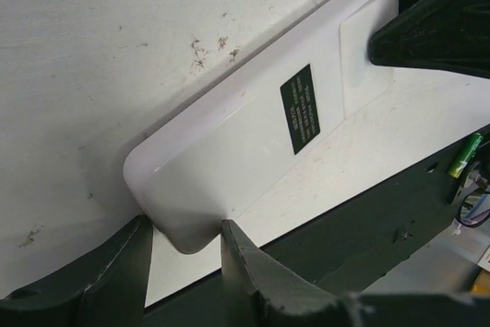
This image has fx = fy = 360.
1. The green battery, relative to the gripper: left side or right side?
right
